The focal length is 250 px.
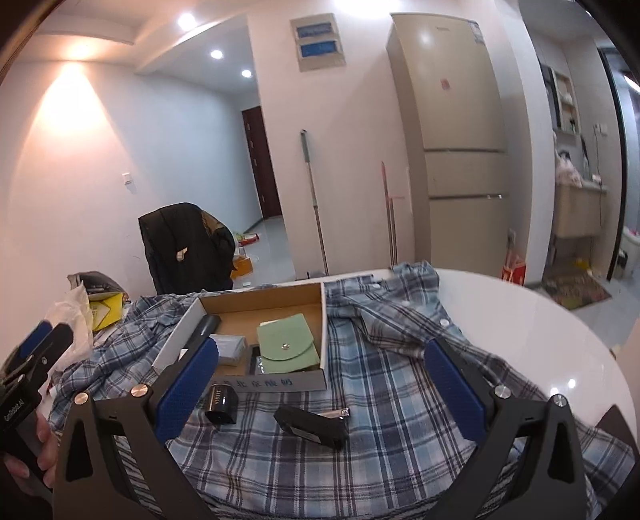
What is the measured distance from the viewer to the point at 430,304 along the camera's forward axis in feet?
1.14

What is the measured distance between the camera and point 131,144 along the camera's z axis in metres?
1.52

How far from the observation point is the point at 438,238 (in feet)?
4.05

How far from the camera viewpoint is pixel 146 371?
293mm

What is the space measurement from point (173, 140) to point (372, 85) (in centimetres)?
215.5

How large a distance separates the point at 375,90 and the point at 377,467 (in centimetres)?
183.0

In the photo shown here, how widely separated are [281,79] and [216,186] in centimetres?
207.3

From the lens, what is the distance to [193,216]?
1419 mm

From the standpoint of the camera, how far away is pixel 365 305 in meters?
0.35

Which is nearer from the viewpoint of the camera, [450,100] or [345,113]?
[450,100]

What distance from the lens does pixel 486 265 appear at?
4.114 ft

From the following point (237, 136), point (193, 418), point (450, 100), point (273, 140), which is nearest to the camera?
point (193, 418)

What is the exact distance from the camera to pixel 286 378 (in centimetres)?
25.0

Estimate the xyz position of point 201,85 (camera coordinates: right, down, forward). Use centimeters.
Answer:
(-167.5, -259.3, 249.6)

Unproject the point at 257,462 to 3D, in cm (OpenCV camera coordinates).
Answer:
(-6.1, 19.2, 18.0)

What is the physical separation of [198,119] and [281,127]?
76.84 inches

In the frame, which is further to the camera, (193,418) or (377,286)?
(377,286)

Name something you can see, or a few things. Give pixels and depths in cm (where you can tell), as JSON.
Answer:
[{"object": "blue plaid shirt", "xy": [383, 385], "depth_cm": 25.2}, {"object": "shallow cardboard box", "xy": [280, 385], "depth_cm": 25.6}, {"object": "small black box", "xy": [221, 403], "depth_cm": 22.4}, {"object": "white round table", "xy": [540, 331]}, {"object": "green pouch", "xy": [286, 348], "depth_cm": 29.9}]
